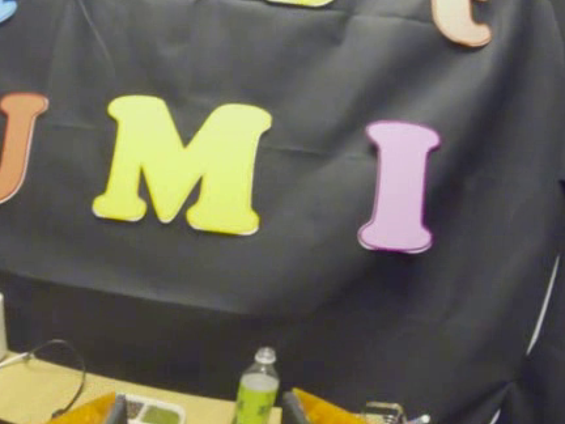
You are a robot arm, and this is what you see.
is the surface at (7,352) more distant from the lens than the surface at (336,33)
Reply YES or NO.
NO.

How far into the scene is the surface at (506,168), counting from the camera?
The depth is 88.6cm.

If you measured straight from the surface at (7,313) to the surface at (119,297) with a ruler, what would you get?
About 28.9cm.

Tell me the distance from the camera to the surface at (7,313).
It's roughly 78.0cm from the lens.

Distance of the surface at (119,297) from the lens?
Roughly 81.5cm from the viewpoint.

Tell me how far into the scene the surface at (102,372) sits, measured from the camera.
Maybe 81.6cm.

